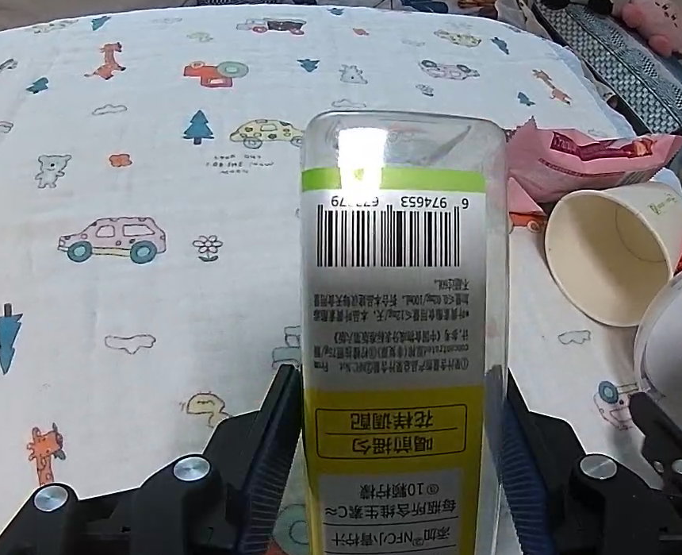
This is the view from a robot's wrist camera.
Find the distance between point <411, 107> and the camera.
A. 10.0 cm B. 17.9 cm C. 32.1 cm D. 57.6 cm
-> C.
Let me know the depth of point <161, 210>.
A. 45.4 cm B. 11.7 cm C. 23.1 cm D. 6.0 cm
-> C.
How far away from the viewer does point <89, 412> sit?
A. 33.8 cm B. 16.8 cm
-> B.
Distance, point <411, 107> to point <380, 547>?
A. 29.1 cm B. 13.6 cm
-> A.
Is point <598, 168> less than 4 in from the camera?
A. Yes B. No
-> B.
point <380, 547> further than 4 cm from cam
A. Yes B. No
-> A.
